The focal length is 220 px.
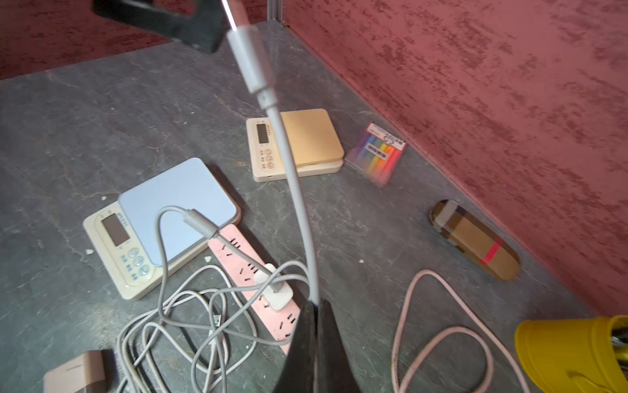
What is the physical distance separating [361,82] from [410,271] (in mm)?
452

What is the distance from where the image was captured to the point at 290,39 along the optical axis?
25.38 inches

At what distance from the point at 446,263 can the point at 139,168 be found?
55.7 centimetres

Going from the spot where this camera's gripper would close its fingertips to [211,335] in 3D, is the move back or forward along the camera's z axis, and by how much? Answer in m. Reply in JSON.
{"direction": "forward", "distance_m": 0.185}

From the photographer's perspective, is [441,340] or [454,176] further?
[454,176]

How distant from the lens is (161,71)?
498 mm

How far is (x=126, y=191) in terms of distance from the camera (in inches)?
12.69

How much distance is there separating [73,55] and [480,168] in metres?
0.909

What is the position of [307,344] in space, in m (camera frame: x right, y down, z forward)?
(-0.001, 0.046, 0.072)

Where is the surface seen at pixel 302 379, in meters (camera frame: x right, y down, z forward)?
(-0.002, 0.048, 0.060)

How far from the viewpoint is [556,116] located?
33.0 cm

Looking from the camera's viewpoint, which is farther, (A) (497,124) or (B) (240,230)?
(A) (497,124)

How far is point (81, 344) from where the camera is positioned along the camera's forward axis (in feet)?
0.863

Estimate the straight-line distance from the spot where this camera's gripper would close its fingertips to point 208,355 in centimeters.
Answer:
26.3

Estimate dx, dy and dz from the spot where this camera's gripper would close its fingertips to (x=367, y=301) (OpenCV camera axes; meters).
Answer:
(0.088, 0.106, 0.243)

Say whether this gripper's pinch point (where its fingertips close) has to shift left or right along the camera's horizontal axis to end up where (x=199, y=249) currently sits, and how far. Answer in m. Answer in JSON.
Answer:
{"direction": "left", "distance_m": 0.160}

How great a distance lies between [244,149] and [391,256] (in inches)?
13.00

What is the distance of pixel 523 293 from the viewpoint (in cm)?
38.4

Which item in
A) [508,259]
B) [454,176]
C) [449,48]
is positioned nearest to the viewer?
[508,259]

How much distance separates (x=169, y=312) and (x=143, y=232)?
4.18 inches

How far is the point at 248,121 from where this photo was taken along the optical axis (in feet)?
1.458

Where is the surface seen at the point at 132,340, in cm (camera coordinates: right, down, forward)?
(-21.9, 17.0, 27.2)

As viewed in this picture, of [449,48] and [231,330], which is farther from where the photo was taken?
[449,48]

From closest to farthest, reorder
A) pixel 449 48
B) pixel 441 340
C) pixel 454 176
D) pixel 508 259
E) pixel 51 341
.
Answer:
1. pixel 51 341
2. pixel 441 340
3. pixel 508 259
4. pixel 449 48
5. pixel 454 176

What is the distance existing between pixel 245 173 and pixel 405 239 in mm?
313

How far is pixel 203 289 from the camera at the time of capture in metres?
0.311

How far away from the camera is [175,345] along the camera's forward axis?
275 mm
